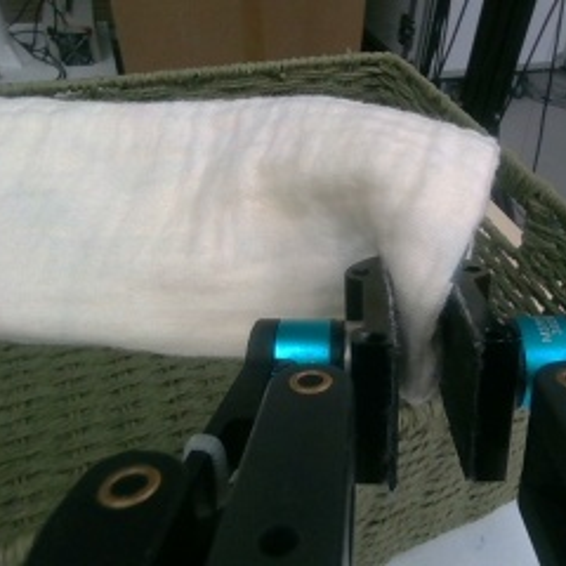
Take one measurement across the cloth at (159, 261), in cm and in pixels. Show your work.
True size ≈ 8.1 cm
Edges: (148, 349), (182, 101)
Size in pixels = sqrt((182 - 148)^2 + (349 - 101)^2) = 250 px
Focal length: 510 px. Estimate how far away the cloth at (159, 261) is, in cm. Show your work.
Depth = focal length * true size / size in pixels = 510 * 8.1 / 250 = 16.5 cm
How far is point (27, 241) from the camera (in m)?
0.155
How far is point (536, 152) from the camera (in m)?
1.866
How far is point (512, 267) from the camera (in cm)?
28.0
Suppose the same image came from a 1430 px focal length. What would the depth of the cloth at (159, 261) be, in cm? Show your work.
Depth = focal length * true size / size in pixels = 1430 * 8.1 / 250 = 46.3 cm
